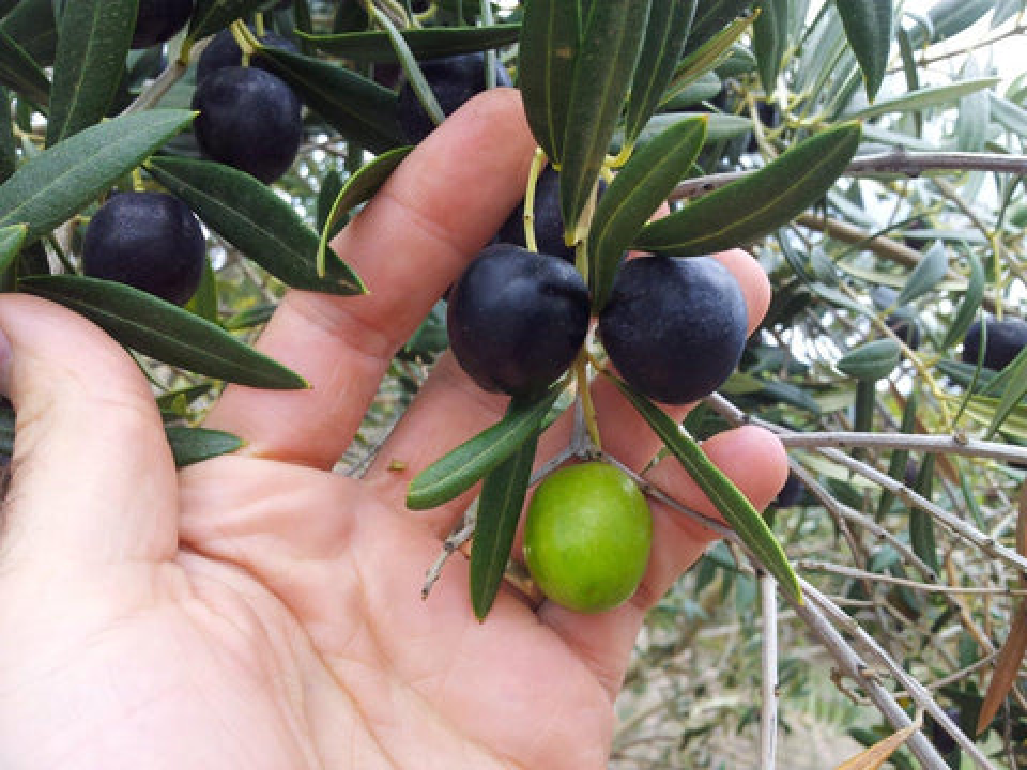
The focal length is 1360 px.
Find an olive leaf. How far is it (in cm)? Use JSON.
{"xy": [163, 330], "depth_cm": 19.1}
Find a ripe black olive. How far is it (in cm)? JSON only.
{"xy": [516, 319], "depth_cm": 17.9}
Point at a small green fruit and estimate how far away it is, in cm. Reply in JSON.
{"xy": [587, 537], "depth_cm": 19.9}
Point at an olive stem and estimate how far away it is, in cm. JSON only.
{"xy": [531, 199], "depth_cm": 19.7}
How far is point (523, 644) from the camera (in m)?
0.231
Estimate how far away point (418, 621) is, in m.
0.224
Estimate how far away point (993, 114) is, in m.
0.274
